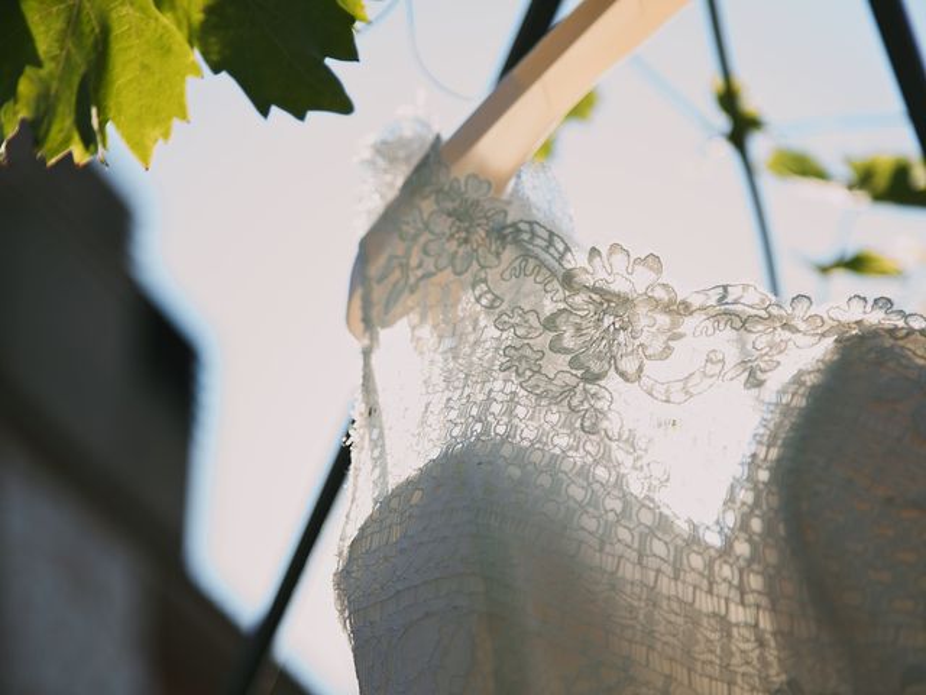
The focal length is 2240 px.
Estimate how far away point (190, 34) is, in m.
1.276
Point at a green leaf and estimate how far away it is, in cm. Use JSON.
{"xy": [863, 264], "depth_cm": 176.2}
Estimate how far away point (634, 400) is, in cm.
121.3
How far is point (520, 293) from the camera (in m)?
1.243
